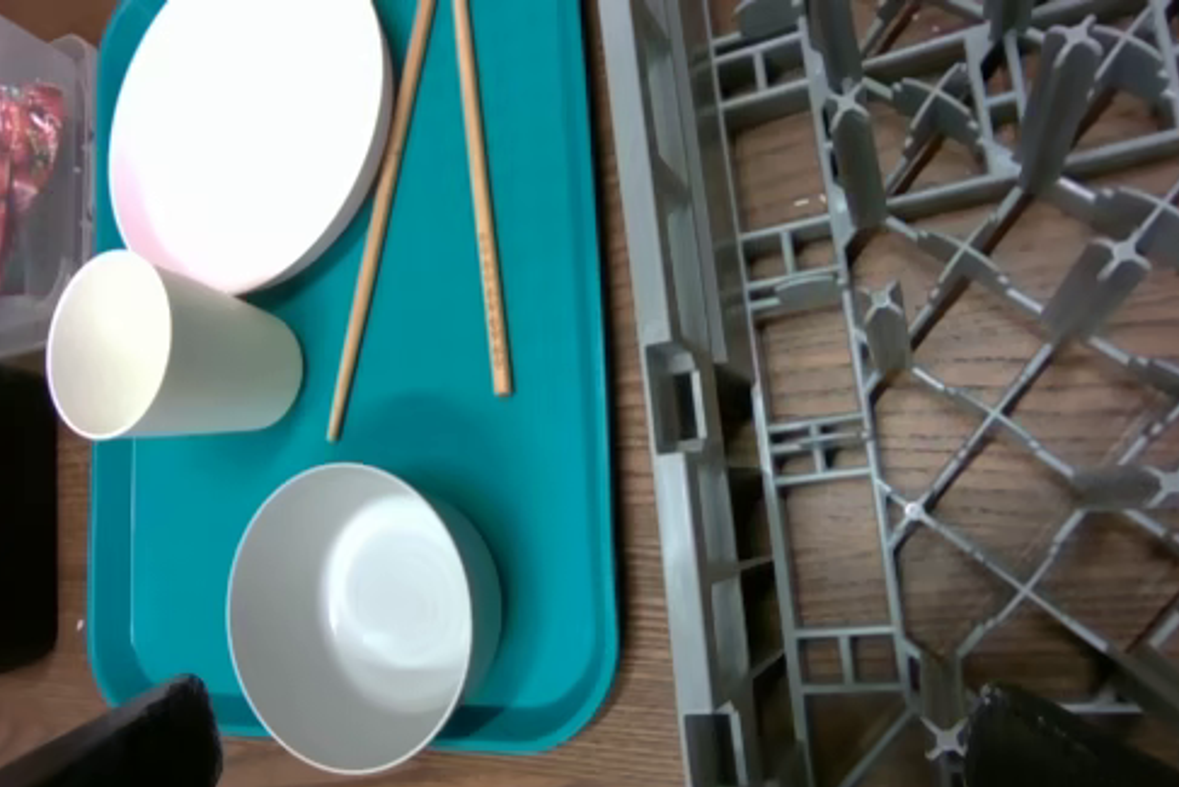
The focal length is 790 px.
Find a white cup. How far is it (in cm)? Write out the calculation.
Position in the image: (173, 362)
Opposite edges: (168, 273), (178, 435)
Size in pixels = √((178 - 168)² + (435 - 273)²) = 162 px
True size ≈ 6.7 cm
Depth = focal length · true size / size in pixels = 790 · 6.7 / 162 = 32.7 cm
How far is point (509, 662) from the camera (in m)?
0.327
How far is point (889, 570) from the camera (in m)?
0.266
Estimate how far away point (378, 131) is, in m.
0.359
